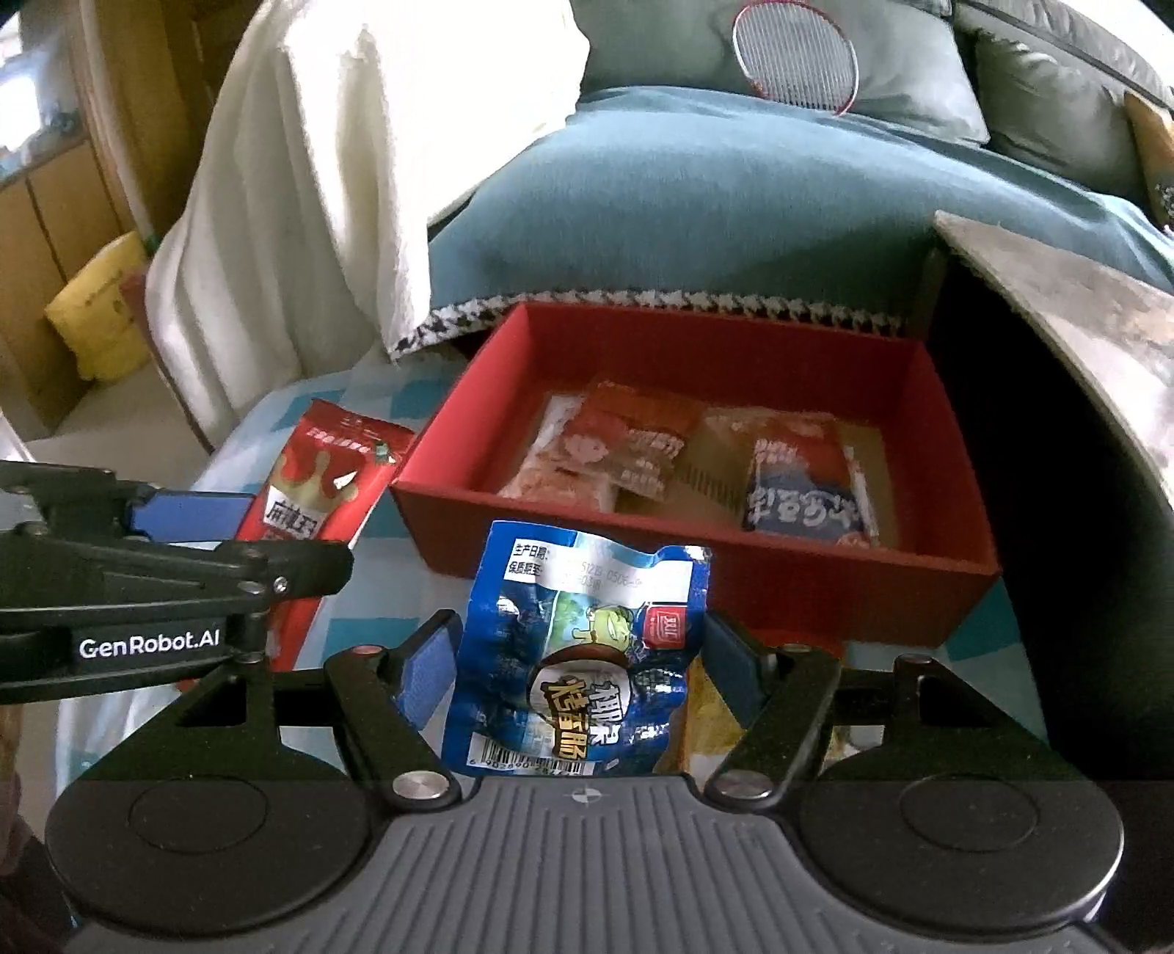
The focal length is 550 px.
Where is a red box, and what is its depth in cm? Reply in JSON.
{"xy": [789, 588], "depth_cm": 22.3}
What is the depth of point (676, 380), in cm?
36.7
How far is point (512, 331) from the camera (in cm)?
34.8
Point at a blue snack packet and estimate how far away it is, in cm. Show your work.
Location: (580, 643)
Endpoints: (461, 643), (685, 674)
Size in pixels = √((685 - 461)² + (674 - 643)²) = 226 px
True size ≈ 5.5 cm
Depth = focal length × true size / size in pixels = 550 × 5.5 / 226 = 13.4 cm
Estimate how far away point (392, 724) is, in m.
0.07
